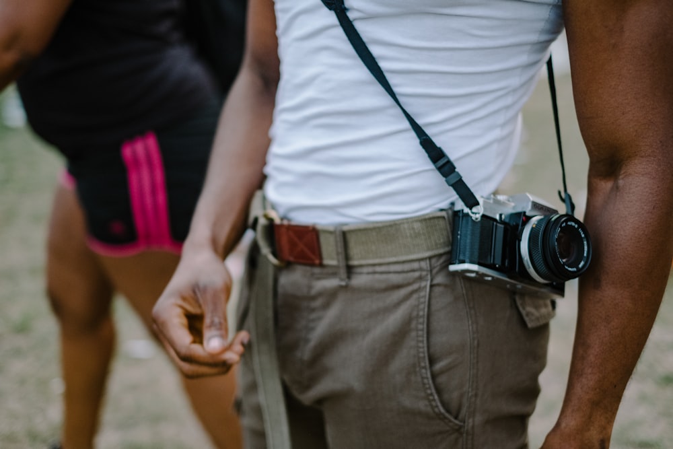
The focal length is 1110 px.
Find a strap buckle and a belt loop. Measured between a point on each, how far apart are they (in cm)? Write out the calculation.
Strap buckle: pixel (267, 235), depth ~ 114.7 cm
Belt loop: pixel (341, 256), depth ~ 106.7 cm
Gap in the image plane ~ 7.8 cm
Depth gap = 114.7 - 106.7 = 8.0 cm
Distance = sqrt(gap in the image plane**2 + depth gap**2) = sqrt(7.8**2 + 8.0**2) = 11.2 cm
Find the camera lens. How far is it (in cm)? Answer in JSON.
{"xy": [555, 248], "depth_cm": 97.6}
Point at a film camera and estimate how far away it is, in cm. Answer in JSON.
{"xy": [520, 246], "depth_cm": 100.6}
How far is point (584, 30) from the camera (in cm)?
95.0
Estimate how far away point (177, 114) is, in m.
1.52
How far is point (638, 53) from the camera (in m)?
0.94
